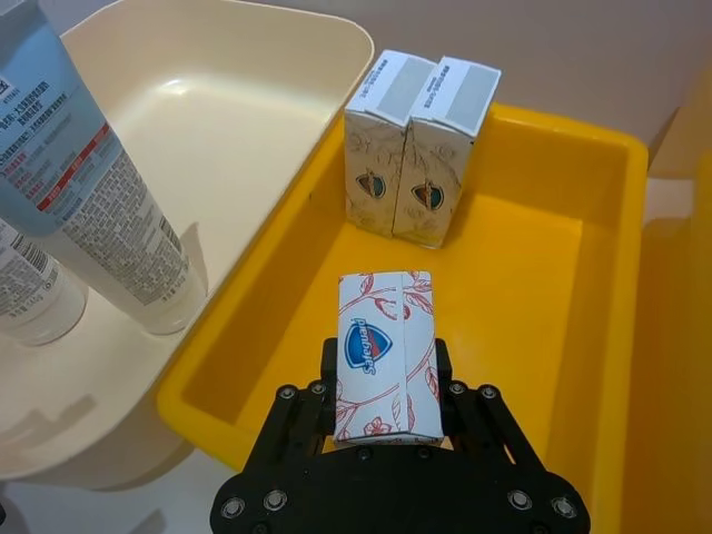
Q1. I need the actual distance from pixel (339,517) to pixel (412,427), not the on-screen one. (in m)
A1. approx 0.040 meters

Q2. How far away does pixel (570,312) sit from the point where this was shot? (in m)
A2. Pixel (570,312) sits about 0.266 meters away.

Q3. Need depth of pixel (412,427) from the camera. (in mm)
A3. 138 millimeters.

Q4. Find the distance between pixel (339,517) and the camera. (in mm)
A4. That's 105 millimeters.

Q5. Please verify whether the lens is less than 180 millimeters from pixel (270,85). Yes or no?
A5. no

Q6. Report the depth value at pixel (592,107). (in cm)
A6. 30.5 centimeters or so.

